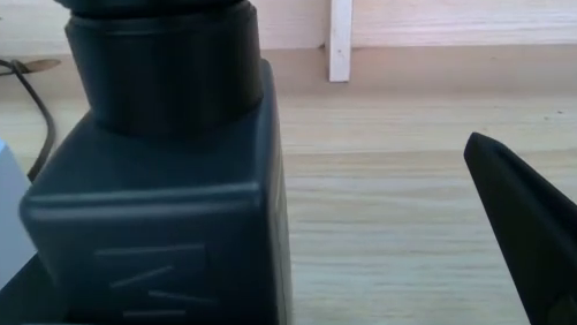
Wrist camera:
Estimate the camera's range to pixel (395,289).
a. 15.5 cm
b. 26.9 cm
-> a.
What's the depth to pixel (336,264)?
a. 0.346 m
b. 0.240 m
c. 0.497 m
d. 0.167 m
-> d.
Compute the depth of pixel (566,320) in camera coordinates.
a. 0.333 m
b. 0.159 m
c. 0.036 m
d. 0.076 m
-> d.
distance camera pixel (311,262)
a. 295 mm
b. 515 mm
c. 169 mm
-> c.
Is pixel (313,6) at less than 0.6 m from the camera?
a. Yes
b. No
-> a.
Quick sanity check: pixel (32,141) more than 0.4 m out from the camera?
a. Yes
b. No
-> b.
